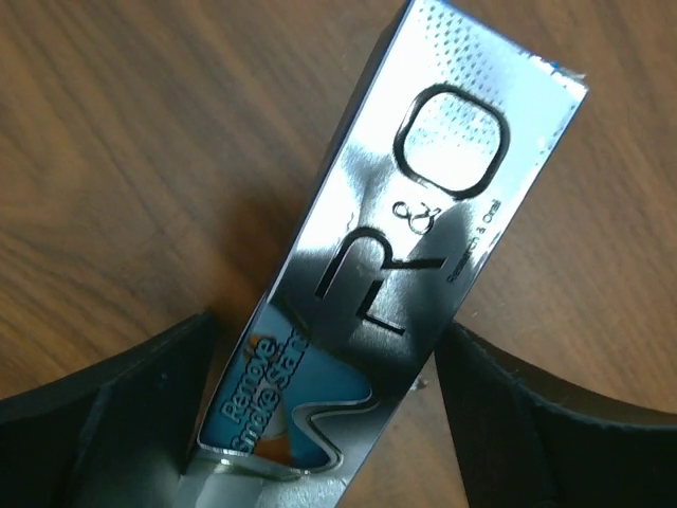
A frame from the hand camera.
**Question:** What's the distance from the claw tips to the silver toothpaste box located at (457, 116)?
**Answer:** 8.5 centimetres

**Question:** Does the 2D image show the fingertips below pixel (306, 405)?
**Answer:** no

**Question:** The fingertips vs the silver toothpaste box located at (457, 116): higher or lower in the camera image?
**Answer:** lower

